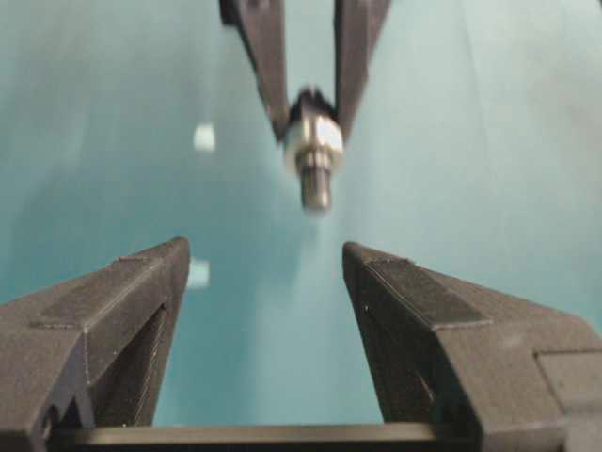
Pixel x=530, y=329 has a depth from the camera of 8 cm.
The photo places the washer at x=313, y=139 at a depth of 21 cm.
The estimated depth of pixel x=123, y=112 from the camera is 32 cm.
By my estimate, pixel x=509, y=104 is 37 cm from the camera.
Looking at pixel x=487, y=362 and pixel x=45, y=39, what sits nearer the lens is pixel x=487, y=362.
